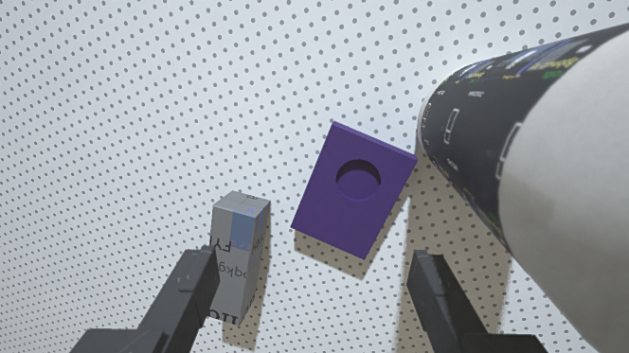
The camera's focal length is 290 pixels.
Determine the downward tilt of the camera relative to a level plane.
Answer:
71 degrees
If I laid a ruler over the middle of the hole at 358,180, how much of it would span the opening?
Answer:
2.8 cm
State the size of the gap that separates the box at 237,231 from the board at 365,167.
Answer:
2.0 cm
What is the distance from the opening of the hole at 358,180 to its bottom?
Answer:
0.5 cm
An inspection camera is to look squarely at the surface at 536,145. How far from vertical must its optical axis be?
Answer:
90 degrees
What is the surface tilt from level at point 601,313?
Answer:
63 degrees
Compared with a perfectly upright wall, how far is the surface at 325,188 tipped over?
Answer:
90 degrees
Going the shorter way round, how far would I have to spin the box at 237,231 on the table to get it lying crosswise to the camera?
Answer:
78 degrees
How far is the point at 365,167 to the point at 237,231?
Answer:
9.3 cm
